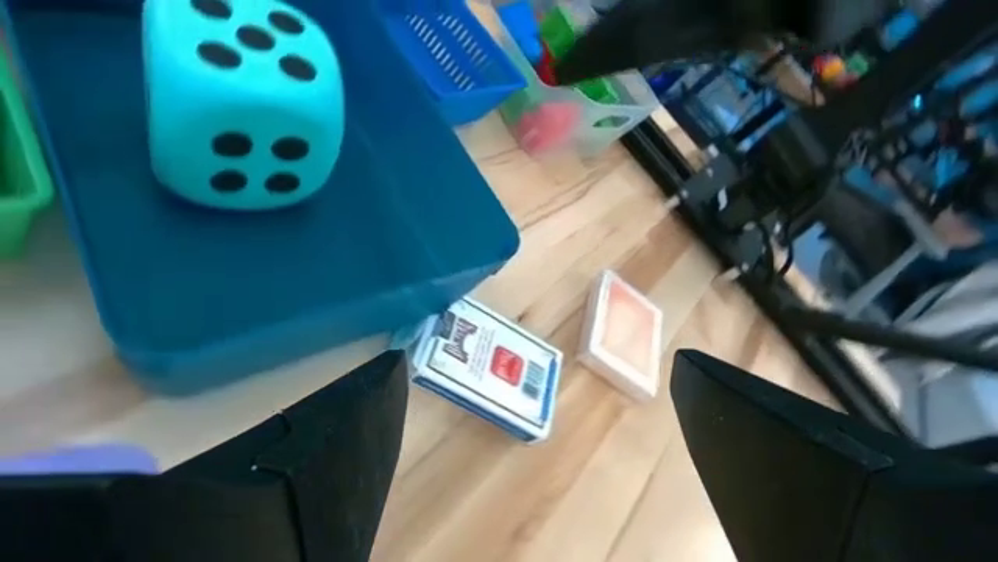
> As pictured, is the large blue bin at 234,291 to the left or the right of the gripper fingers?
left
> If we drive the gripper forward 20 cm, do the fingertips go past the point where they'd be even with the die?
yes
> If the robot moves its gripper to the left, does the gripper head away from the die?
no
> quick one: in the image, would the large blue bin at 234,291 go down or up to get to the die?
up
> i'm wondering: would 11 cm forward leave the fingertips short of the large blue bin at 234,291?
yes
